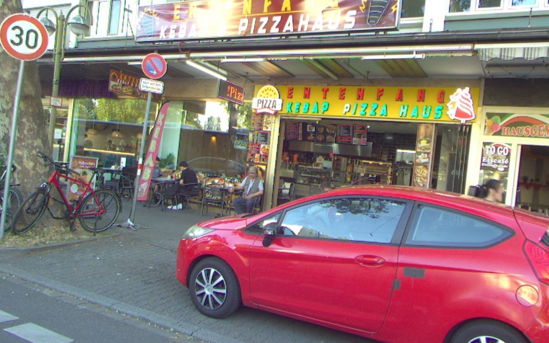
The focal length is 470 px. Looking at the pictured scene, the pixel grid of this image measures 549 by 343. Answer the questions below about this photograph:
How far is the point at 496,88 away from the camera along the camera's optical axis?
8824 millimetres

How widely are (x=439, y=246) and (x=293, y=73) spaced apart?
7.31 meters

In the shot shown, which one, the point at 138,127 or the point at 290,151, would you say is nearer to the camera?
the point at 290,151

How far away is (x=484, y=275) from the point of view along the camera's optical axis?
354 cm

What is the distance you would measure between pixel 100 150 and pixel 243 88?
914 centimetres

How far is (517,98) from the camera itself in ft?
28.2

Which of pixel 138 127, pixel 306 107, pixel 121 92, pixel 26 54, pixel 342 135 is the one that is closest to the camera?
pixel 26 54

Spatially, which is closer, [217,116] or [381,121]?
[381,121]

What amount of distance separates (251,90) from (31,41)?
585 centimetres

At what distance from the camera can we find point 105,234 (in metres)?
7.49

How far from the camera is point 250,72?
428 inches

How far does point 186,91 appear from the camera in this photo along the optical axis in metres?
12.4

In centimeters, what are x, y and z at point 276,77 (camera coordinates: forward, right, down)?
(1102, 4, -213)

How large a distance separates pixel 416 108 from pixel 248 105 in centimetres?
504

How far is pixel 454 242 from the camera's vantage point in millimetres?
3808

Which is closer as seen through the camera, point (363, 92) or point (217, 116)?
point (363, 92)

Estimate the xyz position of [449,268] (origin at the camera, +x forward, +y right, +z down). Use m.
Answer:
(3.63, 1.35, 0.72)

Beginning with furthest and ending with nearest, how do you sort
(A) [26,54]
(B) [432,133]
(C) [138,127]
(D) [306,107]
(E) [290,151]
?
(C) [138,127]
(E) [290,151]
(D) [306,107]
(B) [432,133]
(A) [26,54]

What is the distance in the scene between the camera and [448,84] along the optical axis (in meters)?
9.22

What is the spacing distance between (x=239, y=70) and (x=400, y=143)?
6.89 metres

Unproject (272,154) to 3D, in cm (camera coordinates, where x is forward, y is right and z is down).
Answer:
(1103, -6, -38)

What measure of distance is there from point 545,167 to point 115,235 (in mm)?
11586

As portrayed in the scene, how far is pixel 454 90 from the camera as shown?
9.11 metres
